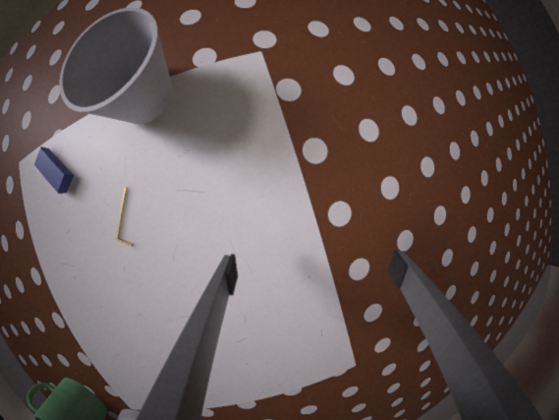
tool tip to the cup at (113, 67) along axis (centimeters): 5.9
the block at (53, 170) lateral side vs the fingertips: left
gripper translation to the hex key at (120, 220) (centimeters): 16.1 to the left, then 0.1 up, then 4.3 forward
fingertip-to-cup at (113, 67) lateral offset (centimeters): 16.1 to the left
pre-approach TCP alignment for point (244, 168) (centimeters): 5.1 to the left, then 3.6 up
